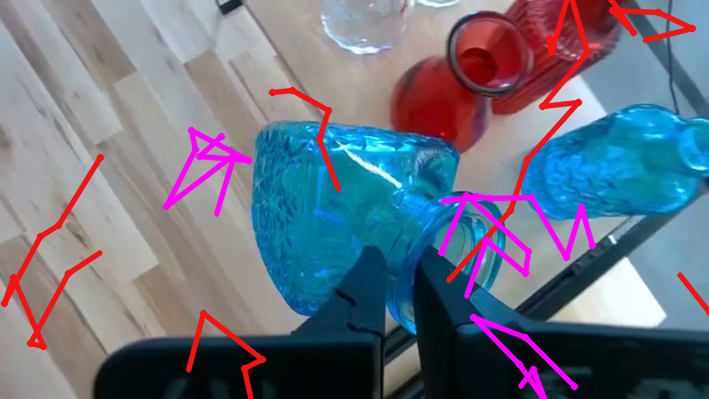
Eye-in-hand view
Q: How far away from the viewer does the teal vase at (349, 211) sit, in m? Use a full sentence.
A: The distance from the camera to the teal vase at (349, 211) is 0.122 metres.
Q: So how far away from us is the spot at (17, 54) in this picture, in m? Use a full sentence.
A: The spot at (17, 54) sits 0.378 metres from the camera.
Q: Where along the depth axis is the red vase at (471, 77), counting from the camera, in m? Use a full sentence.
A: In this image, the depth of the red vase at (471, 77) is roughly 0.187 metres.
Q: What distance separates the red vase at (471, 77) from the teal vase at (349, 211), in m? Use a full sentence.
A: Taking depth into account, the red vase at (471, 77) and the teal vase at (349, 211) are 0.112 metres apart.
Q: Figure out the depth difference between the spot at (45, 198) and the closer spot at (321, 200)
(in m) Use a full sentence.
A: The depth gap between the spot at (321, 200) and the farther spot at (45, 198) is 0.239 metres.
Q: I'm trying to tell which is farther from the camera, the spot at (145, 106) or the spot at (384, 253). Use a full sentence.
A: Between the spot at (145, 106) and the spot at (384, 253), the more distant from the lens is the spot at (145, 106).
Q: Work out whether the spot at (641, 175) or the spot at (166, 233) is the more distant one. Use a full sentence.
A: Of the spot at (641, 175) and the spot at (166, 233), the one farther from the camera is the spot at (166, 233).
